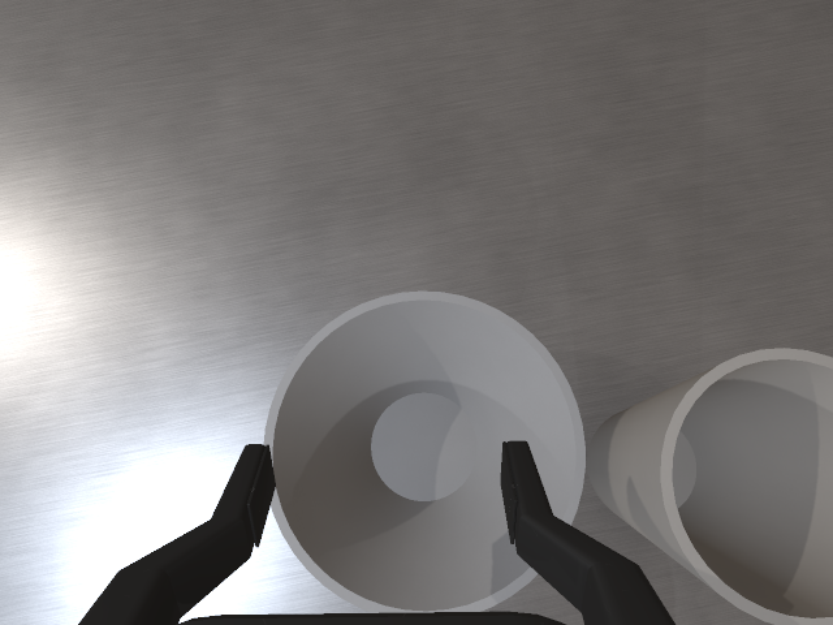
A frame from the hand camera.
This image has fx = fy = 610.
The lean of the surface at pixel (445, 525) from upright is 31°.
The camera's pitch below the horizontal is 78°.
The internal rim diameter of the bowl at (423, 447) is 4.2 in.
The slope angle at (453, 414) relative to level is 0°.
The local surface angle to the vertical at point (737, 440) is 6°.
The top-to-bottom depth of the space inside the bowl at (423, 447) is 2.0 in.
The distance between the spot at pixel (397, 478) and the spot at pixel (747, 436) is 5.4 in.
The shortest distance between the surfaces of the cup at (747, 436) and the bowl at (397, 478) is 0.4 in.
